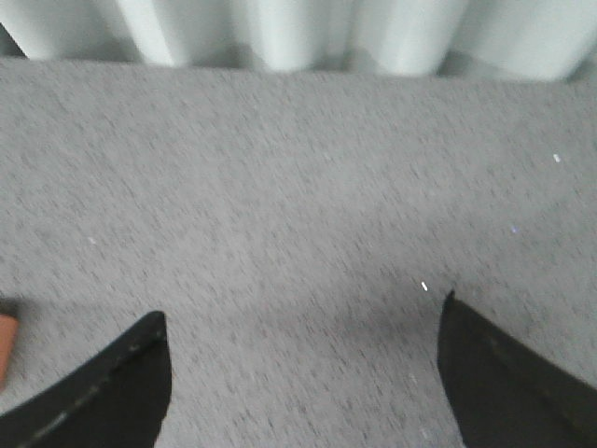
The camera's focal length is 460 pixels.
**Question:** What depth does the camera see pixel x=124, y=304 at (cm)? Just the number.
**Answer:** 38.3

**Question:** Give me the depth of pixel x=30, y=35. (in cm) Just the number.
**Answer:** 46.4

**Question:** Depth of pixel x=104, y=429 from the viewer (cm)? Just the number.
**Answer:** 7.9

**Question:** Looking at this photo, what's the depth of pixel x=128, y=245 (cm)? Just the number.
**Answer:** 40.3

